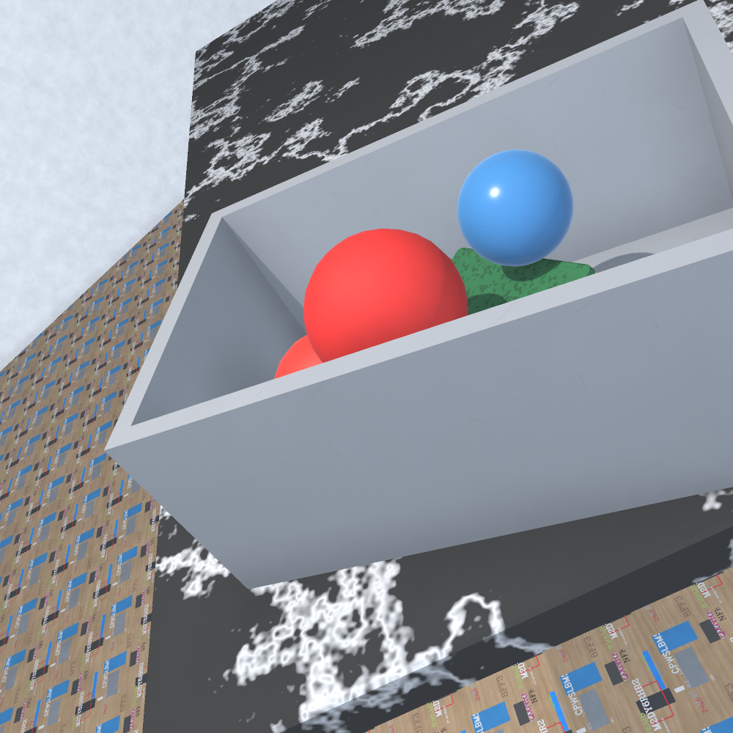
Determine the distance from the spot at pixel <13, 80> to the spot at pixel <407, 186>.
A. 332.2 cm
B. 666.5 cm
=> A. 332.2 cm
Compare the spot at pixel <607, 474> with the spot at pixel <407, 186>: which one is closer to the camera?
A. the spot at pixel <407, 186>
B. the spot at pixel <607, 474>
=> B. the spot at pixel <607, 474>
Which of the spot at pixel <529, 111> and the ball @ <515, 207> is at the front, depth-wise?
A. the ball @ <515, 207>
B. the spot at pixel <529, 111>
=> A. the ball @ <515, 207>
